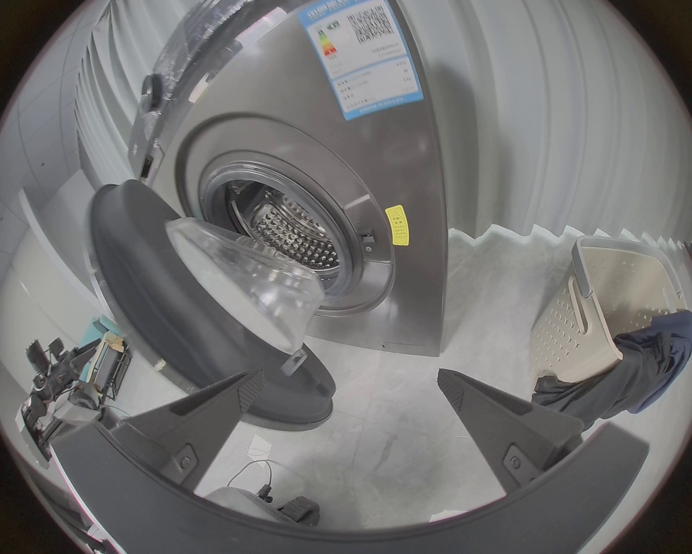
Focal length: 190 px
distance from camera to the drum near (288, 223)? 65.6 cm
camera to the spot at pixel (395, 218) distance pls 20.0 cm
How do the spot at pixel (392, 246) and the spot at pixel (431, 133) compare, which is closer to the camera? The spot at pixel (431, 133)
Please determine how far apart the drum near (288, 223) and the spot at pixel (374, 217) are. 52.0 cm
Find the depth of the spot at pixel (182, 213). 33.2 cm
Guess how far the spot at pixel (360, 272) is from the lens. 30.4 cm
